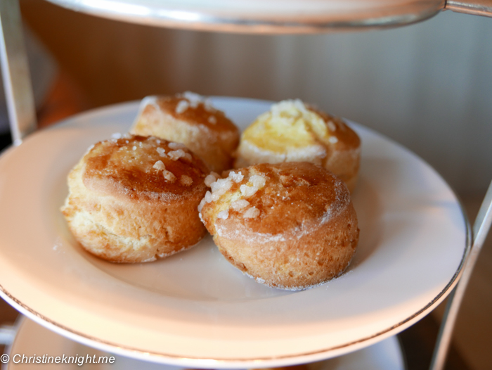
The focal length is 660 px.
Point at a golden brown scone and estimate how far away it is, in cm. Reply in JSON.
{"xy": [282, 222], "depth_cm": 22.1}
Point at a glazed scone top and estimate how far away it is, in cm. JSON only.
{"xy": [275, 199], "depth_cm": 22.8}
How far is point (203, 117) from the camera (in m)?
0.286
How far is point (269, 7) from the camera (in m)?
0.169
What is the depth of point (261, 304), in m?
0.218
